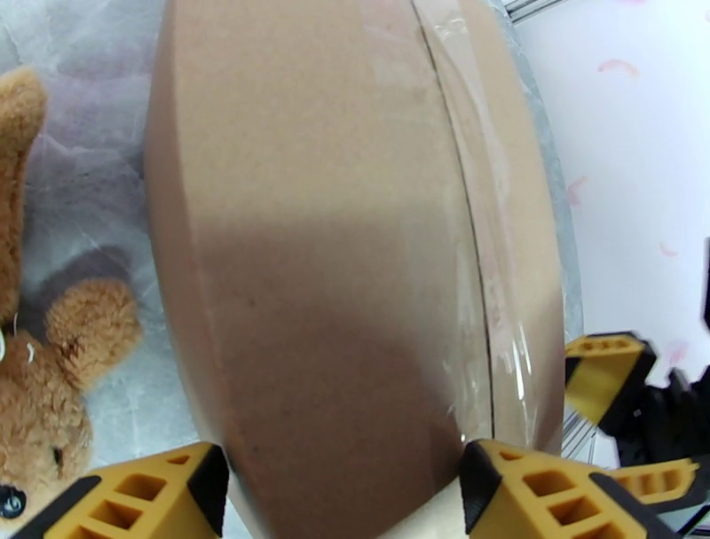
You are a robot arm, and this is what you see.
How much up or down, in end-effector terms, separates the jaws' aim from the carton near <337, 248>? Use a full sentence. Answer: In the gripper's frame, the carton near <337, 248>'s up/down displacement from the approach line is 2.2 inches up.
Could you estimate how far the brown teddy bear near <53, 390> is from the fingertips of the gripper? Use a full sentence. Answer: From the end effector fingertips to the brown teddy bear near <53, 390> it is 5.5 inches.
The carton near <337, 248> — how far ahead of the fingertips along the approach axis? Use a full sentence. Answer: Counting only the direction the gripper points, the carton near <337, 248> is ahead of the jaw tips by 0.4 inches.
